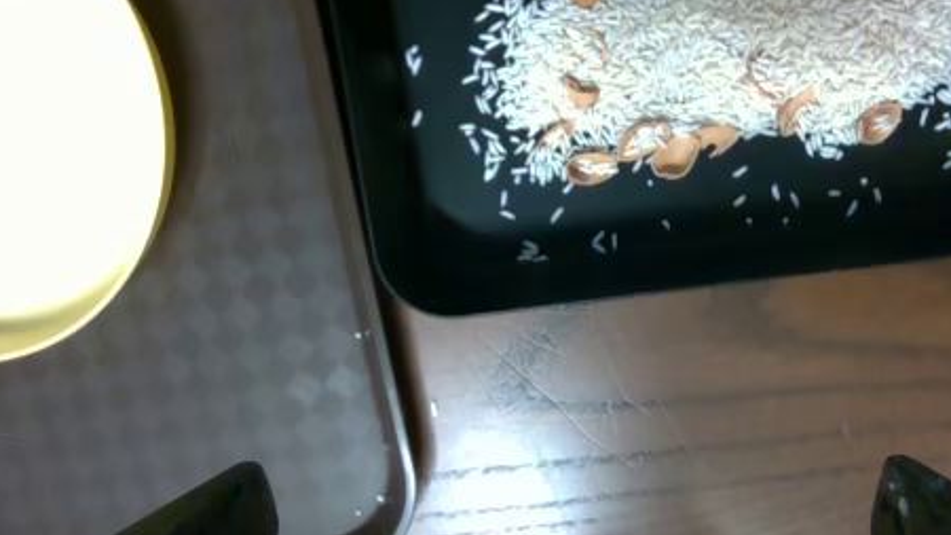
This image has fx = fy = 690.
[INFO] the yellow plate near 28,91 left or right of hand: left
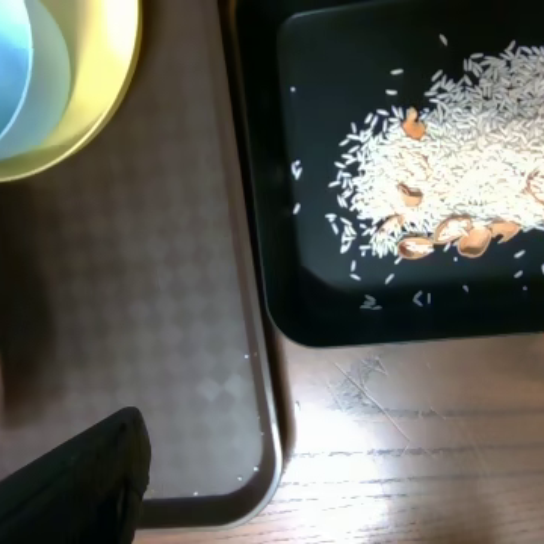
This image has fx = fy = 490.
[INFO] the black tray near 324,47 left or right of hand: left
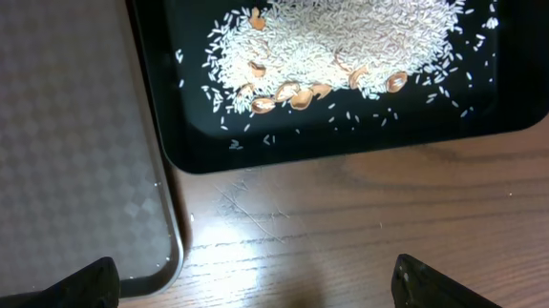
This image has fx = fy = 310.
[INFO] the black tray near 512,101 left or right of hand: right
